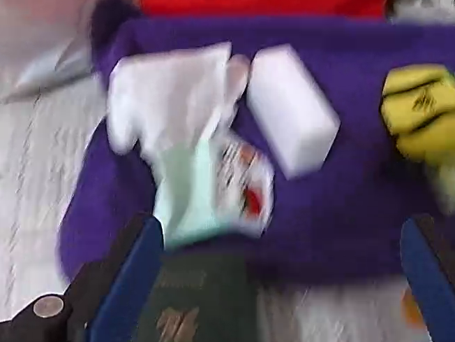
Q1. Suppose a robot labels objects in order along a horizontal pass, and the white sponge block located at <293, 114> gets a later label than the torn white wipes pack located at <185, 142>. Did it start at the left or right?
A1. left

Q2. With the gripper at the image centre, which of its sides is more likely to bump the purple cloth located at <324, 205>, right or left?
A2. right

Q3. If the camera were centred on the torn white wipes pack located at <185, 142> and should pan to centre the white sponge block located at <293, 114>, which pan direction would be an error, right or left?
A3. left

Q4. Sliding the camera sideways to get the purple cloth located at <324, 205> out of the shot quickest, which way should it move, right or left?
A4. left

